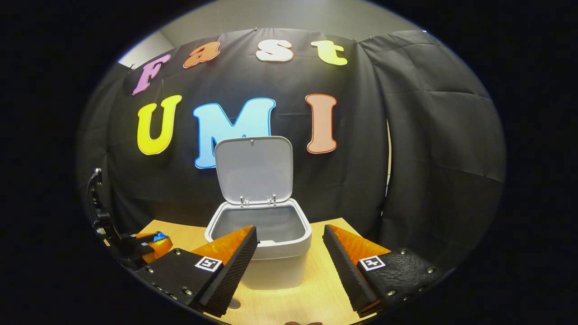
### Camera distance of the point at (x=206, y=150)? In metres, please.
Roughly 0.487 m.

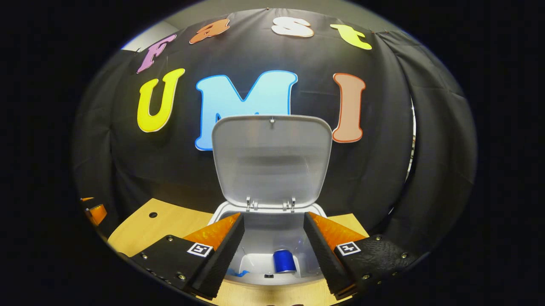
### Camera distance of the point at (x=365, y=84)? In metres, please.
Roughly 0.361 m.

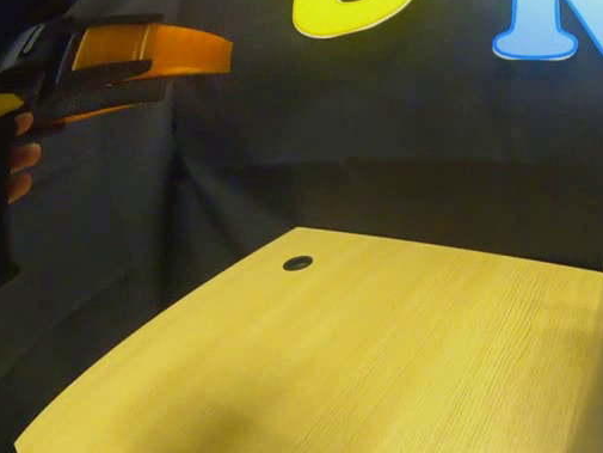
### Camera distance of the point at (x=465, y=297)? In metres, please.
Roughly 0.452 m.

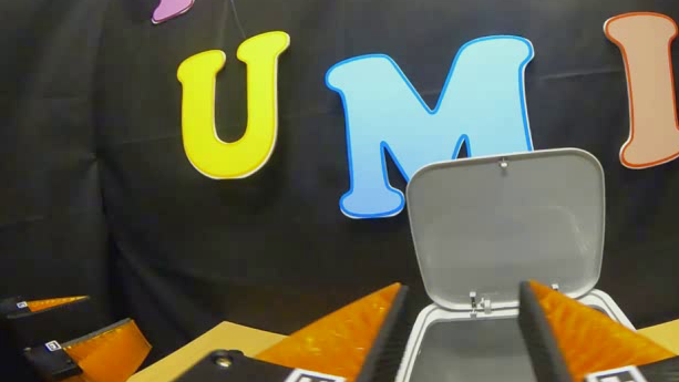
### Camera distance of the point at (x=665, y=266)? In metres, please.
Roughly 0.415 m.

